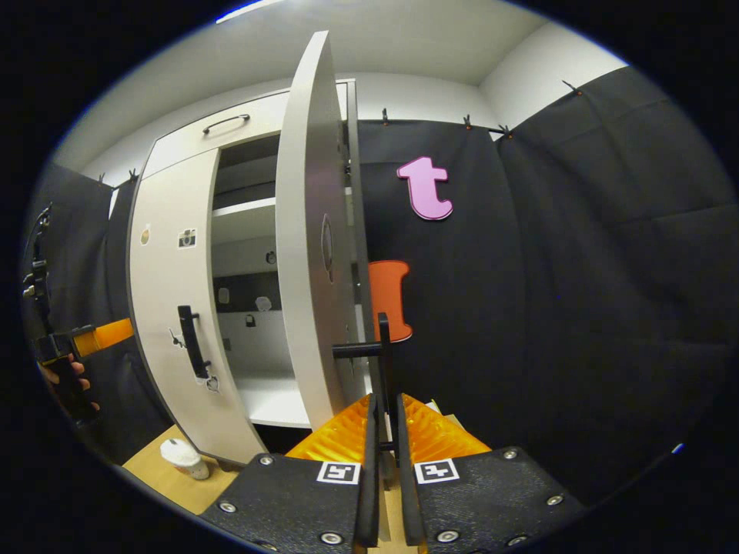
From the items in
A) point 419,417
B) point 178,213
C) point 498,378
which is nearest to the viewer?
point 419,417

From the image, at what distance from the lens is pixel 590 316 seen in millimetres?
476

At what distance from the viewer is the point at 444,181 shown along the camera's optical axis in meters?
0.768

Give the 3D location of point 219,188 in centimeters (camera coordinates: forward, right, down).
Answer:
(54.7, -41.5, -27.7)

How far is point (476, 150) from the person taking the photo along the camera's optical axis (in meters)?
0.783

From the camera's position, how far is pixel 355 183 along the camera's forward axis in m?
0.322

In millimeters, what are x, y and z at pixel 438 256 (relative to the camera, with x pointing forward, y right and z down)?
(759, 219, -75)

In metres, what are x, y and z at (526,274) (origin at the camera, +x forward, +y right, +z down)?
(0.737, 0.551, -0.014)

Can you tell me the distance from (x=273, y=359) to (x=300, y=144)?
2.296 feet

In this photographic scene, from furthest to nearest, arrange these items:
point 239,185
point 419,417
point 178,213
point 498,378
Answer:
point 498,378 > point 239,185 > point 178,213 > point 419,417

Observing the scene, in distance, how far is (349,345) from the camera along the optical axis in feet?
0.439

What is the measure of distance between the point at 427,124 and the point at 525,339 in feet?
3.246

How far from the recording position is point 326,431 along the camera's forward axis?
0.299 feet

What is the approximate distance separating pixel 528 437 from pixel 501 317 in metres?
0.602

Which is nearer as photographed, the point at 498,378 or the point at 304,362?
the point at 304,362

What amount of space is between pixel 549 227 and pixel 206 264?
0.881m

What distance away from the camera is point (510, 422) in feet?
2.271

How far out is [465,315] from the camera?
741 millimetres

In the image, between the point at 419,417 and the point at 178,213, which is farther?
the point at 178,213

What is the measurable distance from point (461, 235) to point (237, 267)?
27.47 inches

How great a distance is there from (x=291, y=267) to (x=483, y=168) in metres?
0.930

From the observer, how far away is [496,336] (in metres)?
0.725

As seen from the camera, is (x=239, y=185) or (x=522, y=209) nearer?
(x=239, y=185)
